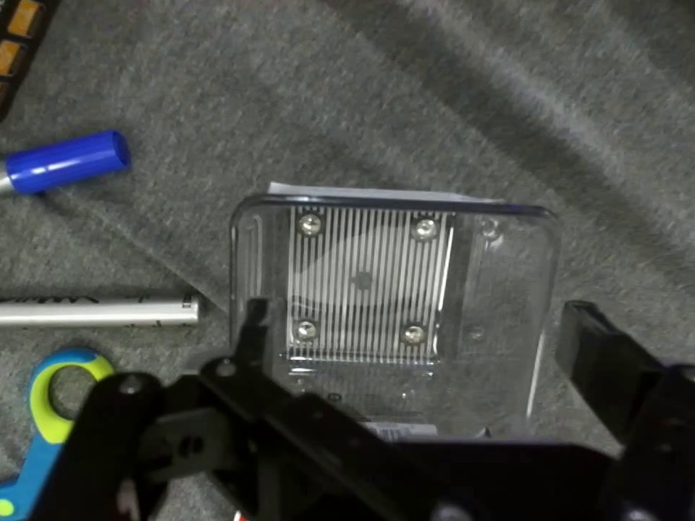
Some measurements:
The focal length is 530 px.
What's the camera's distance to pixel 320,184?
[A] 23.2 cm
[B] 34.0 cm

A

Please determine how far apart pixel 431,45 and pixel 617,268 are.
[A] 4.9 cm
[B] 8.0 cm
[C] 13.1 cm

C

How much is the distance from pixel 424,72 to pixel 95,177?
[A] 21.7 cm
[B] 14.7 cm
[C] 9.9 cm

B

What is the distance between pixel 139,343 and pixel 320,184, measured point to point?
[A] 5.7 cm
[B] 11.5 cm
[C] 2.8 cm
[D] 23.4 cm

B

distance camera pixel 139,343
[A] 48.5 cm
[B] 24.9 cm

B

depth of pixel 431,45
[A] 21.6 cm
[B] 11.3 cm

A

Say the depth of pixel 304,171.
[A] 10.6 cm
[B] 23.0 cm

B

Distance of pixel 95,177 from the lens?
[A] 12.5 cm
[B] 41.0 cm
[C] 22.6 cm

C

